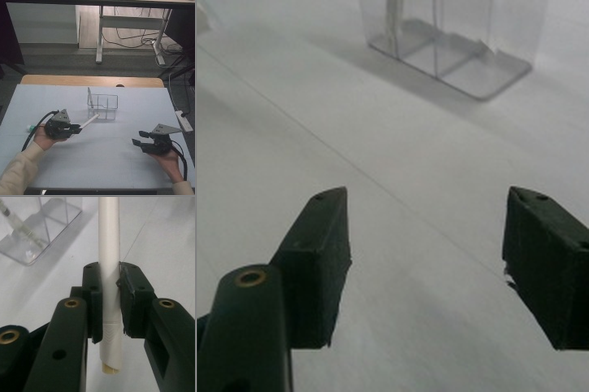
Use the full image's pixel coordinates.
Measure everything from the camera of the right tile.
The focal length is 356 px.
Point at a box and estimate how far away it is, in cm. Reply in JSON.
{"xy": [459, 41], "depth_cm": 21.4}
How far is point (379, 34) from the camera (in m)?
0.277
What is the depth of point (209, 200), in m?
0.205
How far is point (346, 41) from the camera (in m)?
0.307
